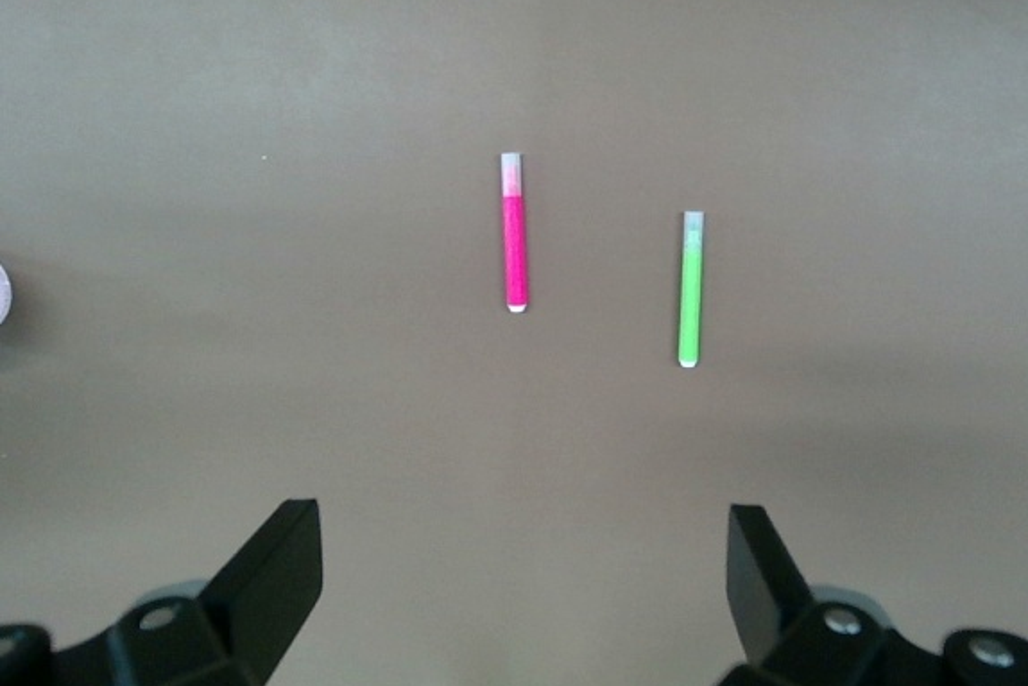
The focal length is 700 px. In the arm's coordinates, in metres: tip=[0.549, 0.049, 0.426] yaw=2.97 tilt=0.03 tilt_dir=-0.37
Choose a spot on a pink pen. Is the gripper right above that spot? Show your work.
Pink pen: at (511, 160)
Spot straight below the gripper: (575, 284)
Gap right in the picture: about -0.052 m
Gap up in the picture: about 0.105 m
Picture right, in the arm's axes = (cos(yaw), sin(yaw)) = (cos(2.97), sin(2.97)) = (-0.985, 0.171)
Picture up, in the arm's axes = (-sin(yaw), cos(yaw)) = (-0.171, -0.985)
Move = gap right * picture right + gap up * picture up = -0.052 * (-0.985, 0.171) + 0.105 * (-0.171, -0.985) = (0.033, -0.112) m
Goal = tip + move = (0.549, 0.049) + (0.033, -0.112) = (0.582, -0.063) m
Distance to move = sqrt(0.033^2 + (-0.112)^2) = 0.117 m
Lined up (within 0.02 m)? 0.117 >= 0.02, so no
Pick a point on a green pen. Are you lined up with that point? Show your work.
Green pen: at (693, 217)
Spot straight below the gripper: (575, 284)
Gap right in the picture: about 0.099 m
Gap up in the picture: about 0.056 m
Picture right, in the arm's axes = (cos(yaw), sin(yaw)) = (cos(2.97), sin(2.97)) = (-0.985, 0.171)
Picture up, in the arm's axes = (-sin(yaw), cos(yaw)) = (-0.171, -0.985)
Move = gap right * picture right + gap up * picture up = 0.099 * (-0.985, 0.171) + 0.056 * (-0.171, -0.985) = (-0.107, -0.038) m
Goal = tip + move = (0.549, 0.049) + (-0.107, -0.038) = (0.442, 0.011) m
Distance to move = sqrt((-0.107)^2 + (-0.038)^2) = 0.114 m
Lined up (within 0.02 m)? 0.114 >= 0.02, so no
